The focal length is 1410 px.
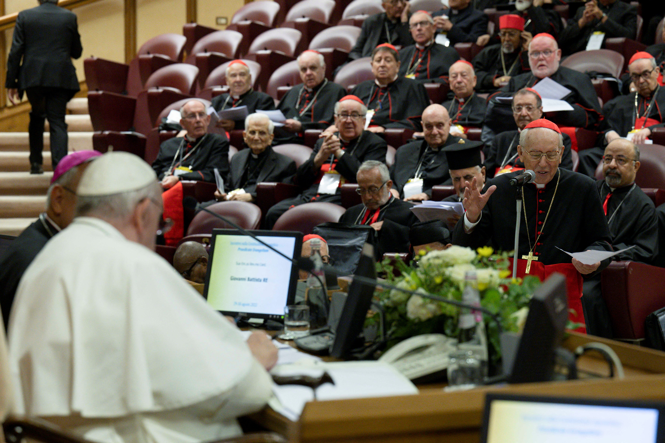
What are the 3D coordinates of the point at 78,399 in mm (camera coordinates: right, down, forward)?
(-477, 335, 2639)

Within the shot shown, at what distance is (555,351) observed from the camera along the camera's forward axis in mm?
2820

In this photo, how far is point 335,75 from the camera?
44.2ft

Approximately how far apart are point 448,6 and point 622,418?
11.7m

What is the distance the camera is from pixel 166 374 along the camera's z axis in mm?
2684

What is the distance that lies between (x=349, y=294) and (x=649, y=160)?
515cm

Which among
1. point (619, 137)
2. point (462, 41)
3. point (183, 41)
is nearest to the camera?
point (619, 137)

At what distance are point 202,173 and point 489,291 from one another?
26.0 feet

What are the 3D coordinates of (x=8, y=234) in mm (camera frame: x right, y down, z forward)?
(-2551, 101, 11086)

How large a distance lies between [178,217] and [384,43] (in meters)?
3.87

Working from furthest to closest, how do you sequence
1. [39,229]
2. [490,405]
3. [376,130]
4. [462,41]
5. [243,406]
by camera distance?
1. [462,41]
2. [376,130]
3. [39,229]
4. [243,406]
5. [490,405]

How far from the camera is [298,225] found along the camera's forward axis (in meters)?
8.54

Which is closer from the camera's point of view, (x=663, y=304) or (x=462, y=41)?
(x=663, y=304)

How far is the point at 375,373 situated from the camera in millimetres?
3080

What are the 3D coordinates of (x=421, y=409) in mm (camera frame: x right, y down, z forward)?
(152, 322, 2412)

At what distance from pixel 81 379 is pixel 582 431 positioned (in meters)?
0.94

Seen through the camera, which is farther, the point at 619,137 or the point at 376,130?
the point at 376,130

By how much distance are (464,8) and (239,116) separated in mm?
2899

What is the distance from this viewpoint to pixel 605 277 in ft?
22.2

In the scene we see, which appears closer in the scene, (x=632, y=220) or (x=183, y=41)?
(x=632, y=220)

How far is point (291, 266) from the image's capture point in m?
4.73

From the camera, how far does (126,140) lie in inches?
477

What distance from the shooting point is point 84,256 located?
109 inches
